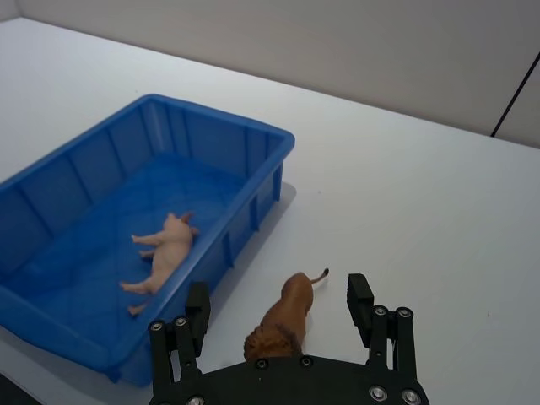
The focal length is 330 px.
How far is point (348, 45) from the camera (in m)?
0.475
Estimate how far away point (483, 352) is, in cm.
24.4
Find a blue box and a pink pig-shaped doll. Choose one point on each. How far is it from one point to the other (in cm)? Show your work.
Blue box: pixel (278, 143), depth ≈ 32.2 cm
Pink pig-shaped doll: pixel (164, 254), depth ≈ 26.5 cm
Difference across the image ≈ 13.5 cm
Depth difference = 32.2 − 26.5 = 5.7 cm
Distance = √(difference across the image² + depth difference²) = √(13.5² + 5.7²) = 14.7 cm
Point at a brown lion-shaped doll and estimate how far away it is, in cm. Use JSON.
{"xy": [286, 319], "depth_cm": 20.1}
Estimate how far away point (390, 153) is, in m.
0.420
